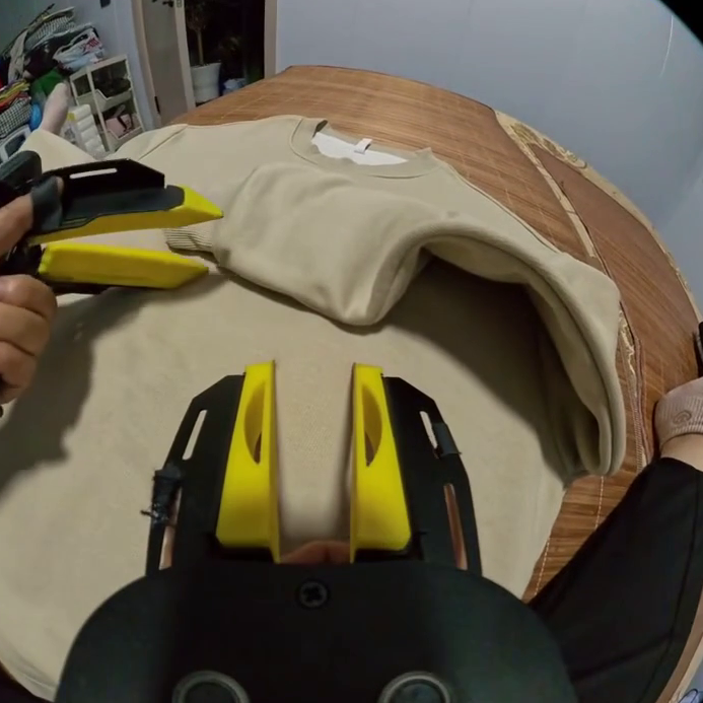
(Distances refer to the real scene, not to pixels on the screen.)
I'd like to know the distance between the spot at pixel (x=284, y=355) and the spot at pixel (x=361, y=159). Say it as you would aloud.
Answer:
thirty-two centimetres
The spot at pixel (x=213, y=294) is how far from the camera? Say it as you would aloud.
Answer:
twenty centimetres
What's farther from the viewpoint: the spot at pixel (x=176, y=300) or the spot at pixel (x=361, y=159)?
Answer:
the spot at pixel (x=361, y=159)
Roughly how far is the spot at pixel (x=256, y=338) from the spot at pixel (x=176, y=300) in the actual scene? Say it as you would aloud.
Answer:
eight centimetres
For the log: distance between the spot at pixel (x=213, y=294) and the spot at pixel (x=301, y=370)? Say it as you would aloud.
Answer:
ten centimetres
